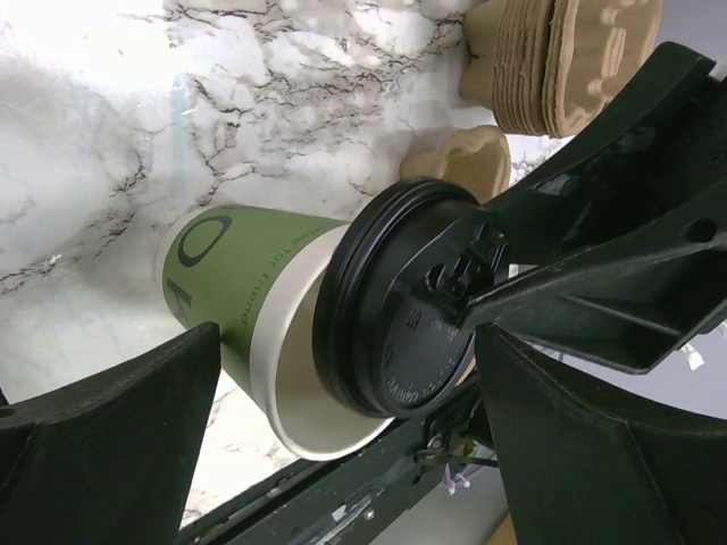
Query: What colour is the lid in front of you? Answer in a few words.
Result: It's black.
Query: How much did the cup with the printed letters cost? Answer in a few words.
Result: Can't tell from the photo.
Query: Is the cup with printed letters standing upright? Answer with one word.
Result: No
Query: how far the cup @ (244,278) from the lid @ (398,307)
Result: About 0.051 m.
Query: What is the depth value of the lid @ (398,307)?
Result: About 0.133 m.
